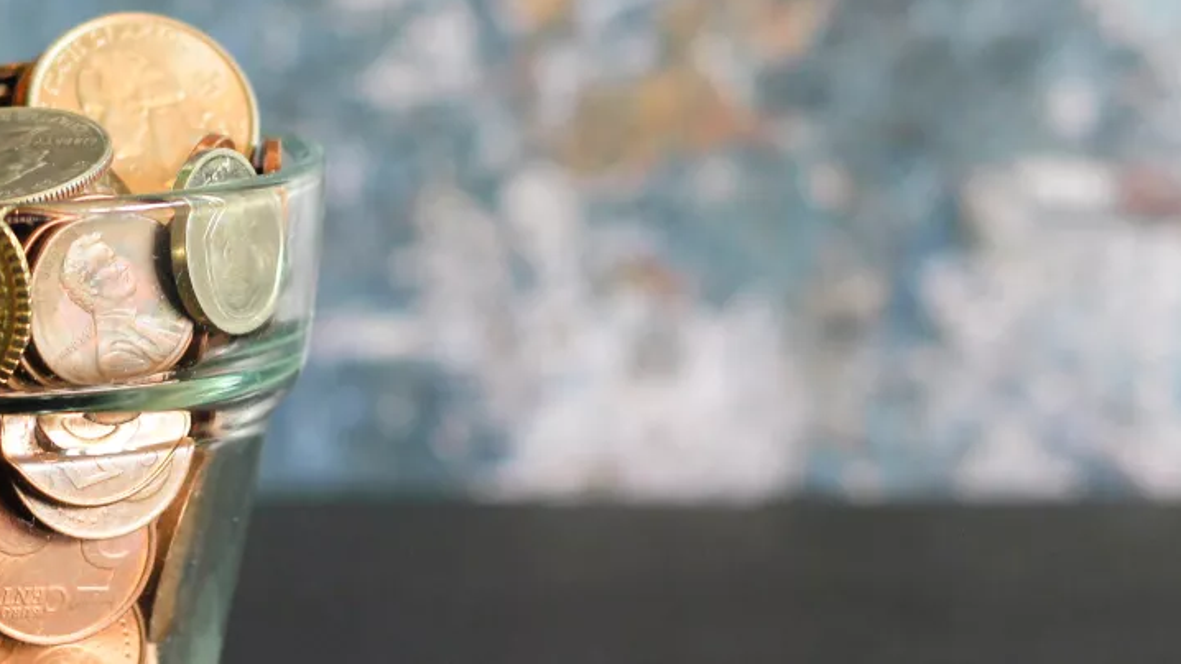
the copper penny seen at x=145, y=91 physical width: 21 millimeters.
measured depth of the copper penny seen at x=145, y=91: 265 millimeters.
